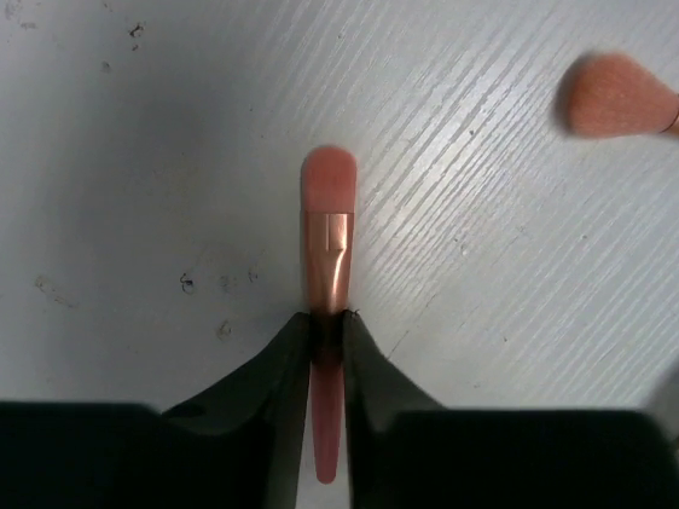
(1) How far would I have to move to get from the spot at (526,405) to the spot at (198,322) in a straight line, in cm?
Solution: 11.3 centimeters
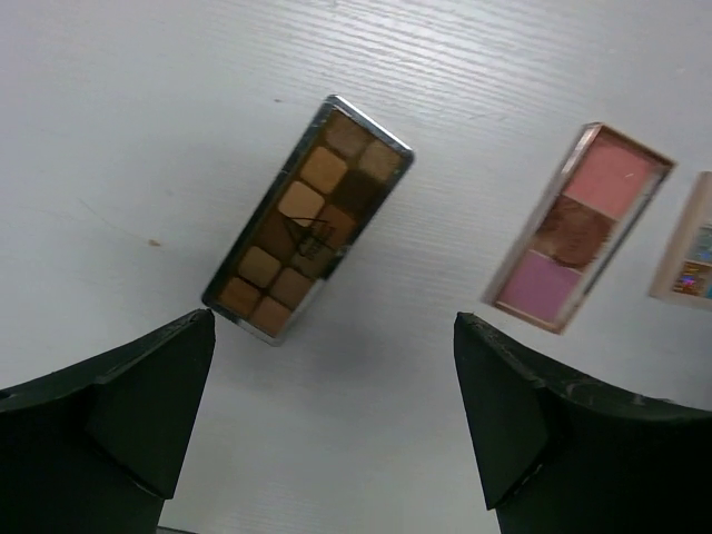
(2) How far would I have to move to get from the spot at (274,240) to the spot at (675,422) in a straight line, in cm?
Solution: 20.3 centimeters
